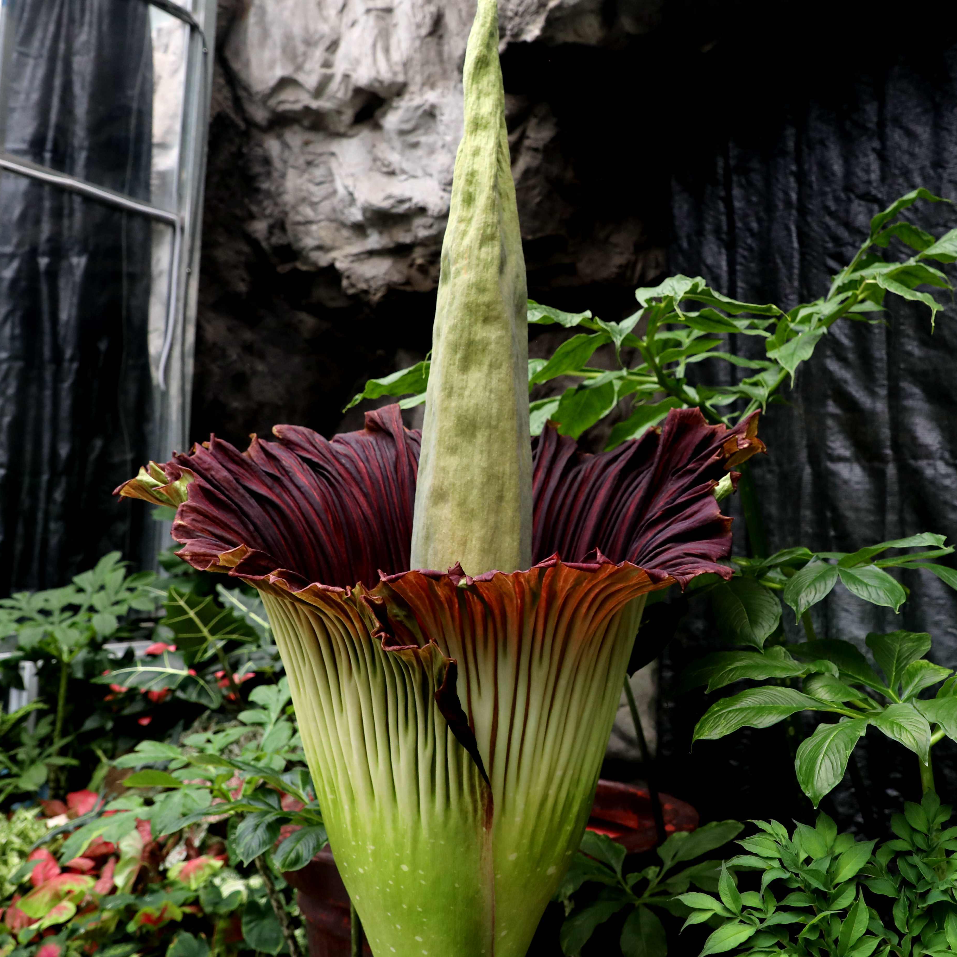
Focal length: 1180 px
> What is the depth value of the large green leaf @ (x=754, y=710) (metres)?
1.7
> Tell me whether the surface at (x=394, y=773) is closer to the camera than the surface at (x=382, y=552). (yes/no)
yes
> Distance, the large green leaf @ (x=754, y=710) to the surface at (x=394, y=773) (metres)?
0.5
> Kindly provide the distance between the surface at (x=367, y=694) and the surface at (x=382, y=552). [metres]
0.4
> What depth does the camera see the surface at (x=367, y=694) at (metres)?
1.6
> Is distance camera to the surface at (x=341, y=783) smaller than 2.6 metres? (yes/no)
yes
